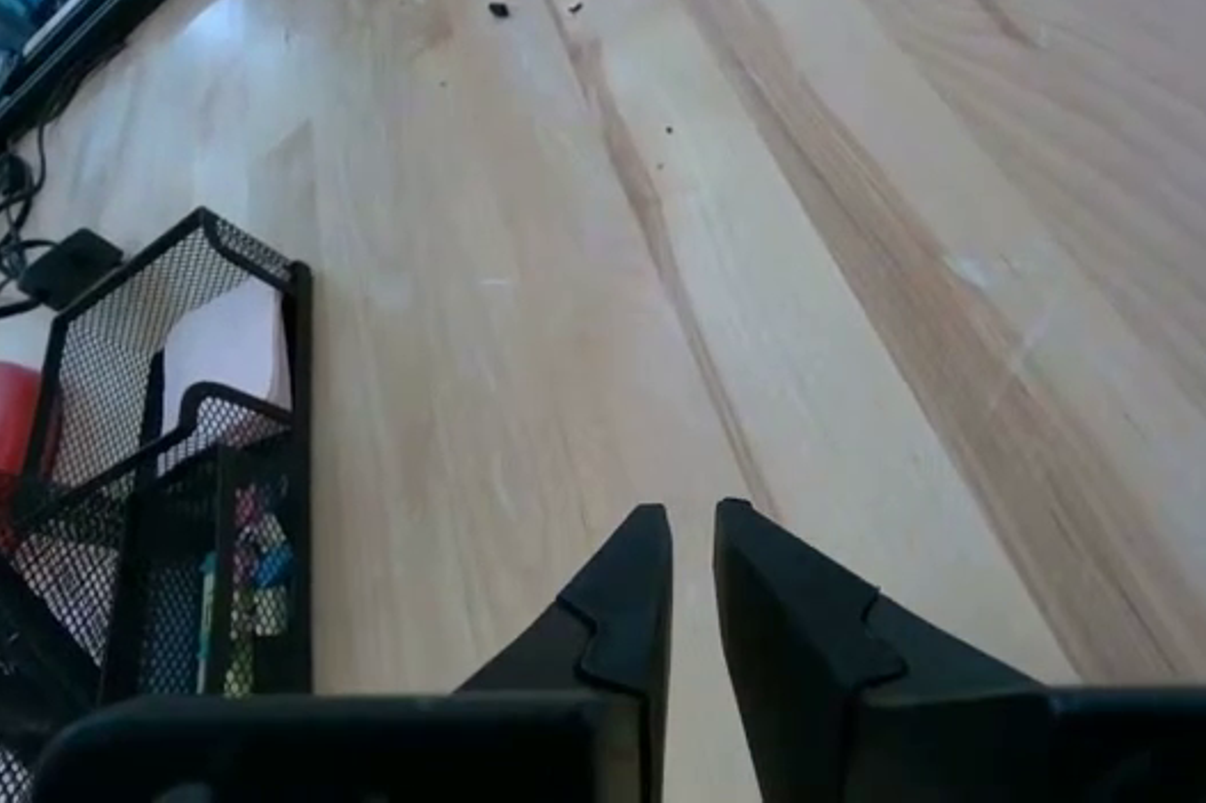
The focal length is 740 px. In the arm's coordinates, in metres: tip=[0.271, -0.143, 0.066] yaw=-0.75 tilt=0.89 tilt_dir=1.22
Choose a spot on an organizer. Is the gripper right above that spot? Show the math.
Organizer: pixel (177, 529)
Spot straight below the gripper: (809, 612)
Offset right in the picture ≈ -0.245 m
Offset up in the picture ≈ 0.050 m
Picture right, in the arm's axes = (cos(yaw), sin(yaw)) = (cos(-0.75), sin(-0.75)) = (0.732, -0.682)
Picture up, in the arm's axes = (-sin(yaw), cos(yaw)) = (0.682, 0.732)
Move = offset right * picture right + offset up * picture up = -0.245 * (0.732, -0.682) + 0.050 * (0.682, 0.732) = (-0.145, 0.204) m
Target = tip + move = (0.271, -0.143) + (-0.145, 0.204) = (0.126, 0.061) m
Length of the move = sqrt((-0.145)^2 + 0.204^2) = 0.250 m
Lined up (within 0.02 m)? 0.250 >= 0.02, so no
